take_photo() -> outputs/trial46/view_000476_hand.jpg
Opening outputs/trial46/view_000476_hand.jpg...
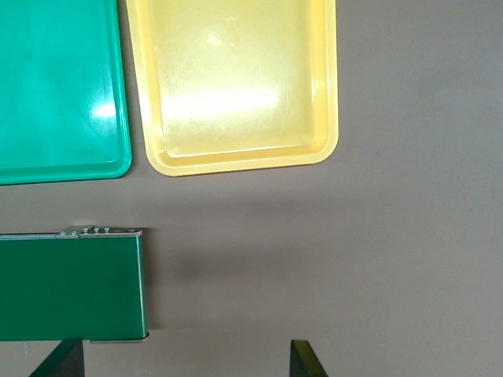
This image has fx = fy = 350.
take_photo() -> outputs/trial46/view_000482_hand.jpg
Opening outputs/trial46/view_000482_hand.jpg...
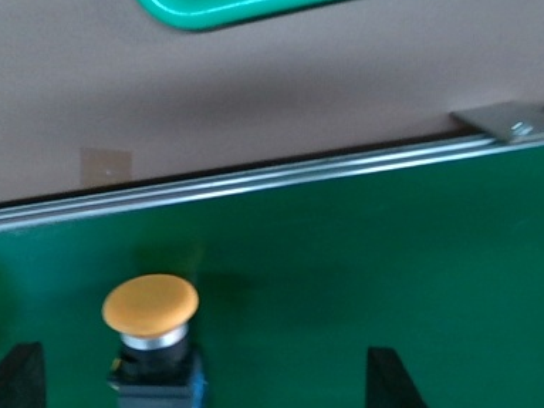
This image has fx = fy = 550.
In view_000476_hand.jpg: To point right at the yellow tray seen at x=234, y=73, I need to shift 1.7 inches right and 8.8 inches up.
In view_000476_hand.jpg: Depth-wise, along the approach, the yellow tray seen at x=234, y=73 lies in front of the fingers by 13.9 inches.
